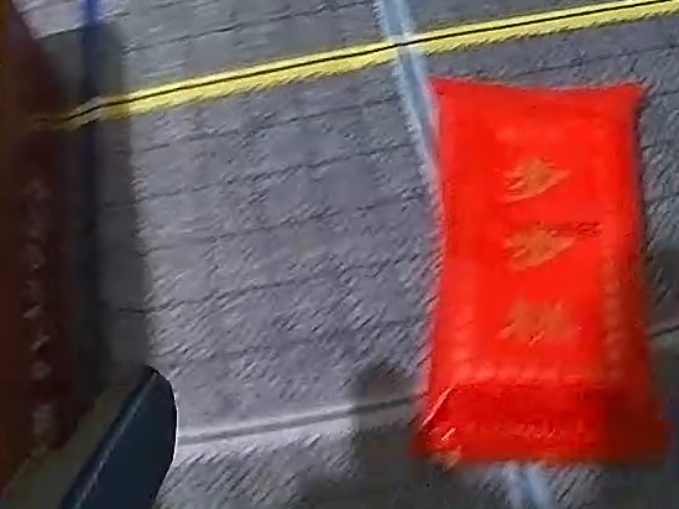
Suppose a fan blew on the red packet seen at (539,273) from the side that faces the centre of the picture. Which way would it get pushed, left or right? right
After a horizontal flip (left swapped with right), which half of the image would the red packet seen at (539,273) be in, right or left? left
